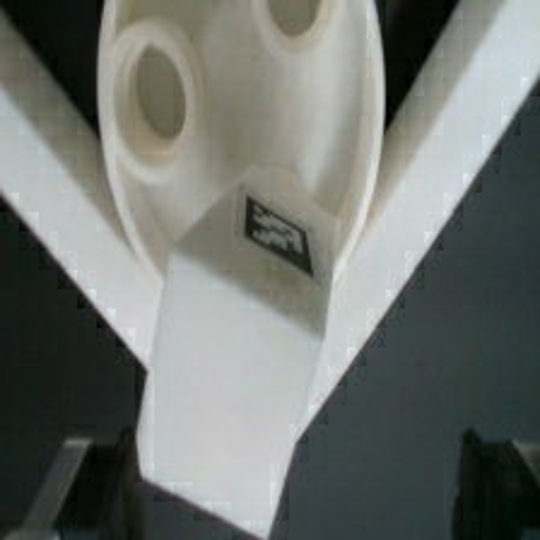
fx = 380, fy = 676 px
The tagged leg at (242, 362) sits 3.3 inches from the camera.
The seat at (242, 97) sits 6.1 inches from the camera.
The surface at (59, 218) sits 5.7 inches from the camera.
The surface at (66, 167) sits 5.6 inches from the camera.
The surface at (227, 444) sits 3.5 inches from the camera.
